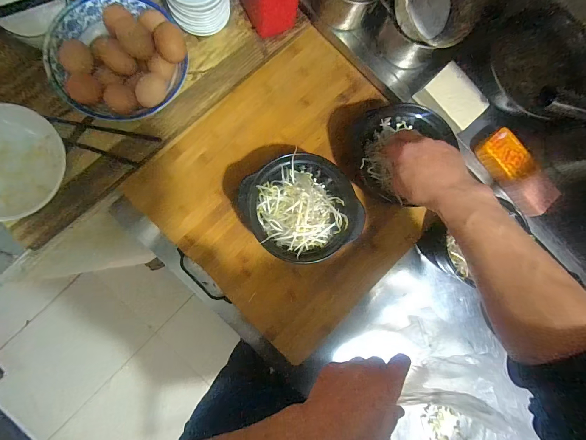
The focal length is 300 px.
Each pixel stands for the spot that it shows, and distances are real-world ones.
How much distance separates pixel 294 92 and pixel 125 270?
3.350 ft

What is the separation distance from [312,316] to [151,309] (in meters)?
0.943

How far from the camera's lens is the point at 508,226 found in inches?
13.35

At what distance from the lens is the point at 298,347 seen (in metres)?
0.527

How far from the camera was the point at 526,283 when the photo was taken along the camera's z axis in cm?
30.7

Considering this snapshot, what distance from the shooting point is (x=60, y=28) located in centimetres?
45.5

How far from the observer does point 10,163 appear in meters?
0.471

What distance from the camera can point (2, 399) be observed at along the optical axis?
116.8 centimetres

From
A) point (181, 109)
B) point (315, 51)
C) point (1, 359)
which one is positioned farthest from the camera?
point (1, 359)

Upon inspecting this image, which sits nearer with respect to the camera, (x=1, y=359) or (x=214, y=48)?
(x=214, y=48)

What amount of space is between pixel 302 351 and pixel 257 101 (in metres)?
0.456

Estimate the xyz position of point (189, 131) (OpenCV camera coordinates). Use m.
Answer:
(-0.181, -0.154, 0.530)

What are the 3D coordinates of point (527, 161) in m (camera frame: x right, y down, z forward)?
(0.415, -0.104, 0.534)

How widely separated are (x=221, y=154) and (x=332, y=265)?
0.928 feet

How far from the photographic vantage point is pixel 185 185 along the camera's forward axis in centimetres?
52.6

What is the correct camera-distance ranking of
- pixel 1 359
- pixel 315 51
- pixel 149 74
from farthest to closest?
pixel 1 359
pixel 315 51
pixel 149 74

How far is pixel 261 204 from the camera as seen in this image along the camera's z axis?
1.615ft

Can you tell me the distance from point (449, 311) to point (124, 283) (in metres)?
1.167

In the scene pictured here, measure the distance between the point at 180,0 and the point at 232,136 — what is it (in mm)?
220

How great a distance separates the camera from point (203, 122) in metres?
0.535

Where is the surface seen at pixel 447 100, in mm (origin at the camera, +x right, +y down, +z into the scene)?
(272, -209, 531)

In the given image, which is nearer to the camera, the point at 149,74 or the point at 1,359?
the point at 149,74

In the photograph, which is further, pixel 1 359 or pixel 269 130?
pixel 1 359
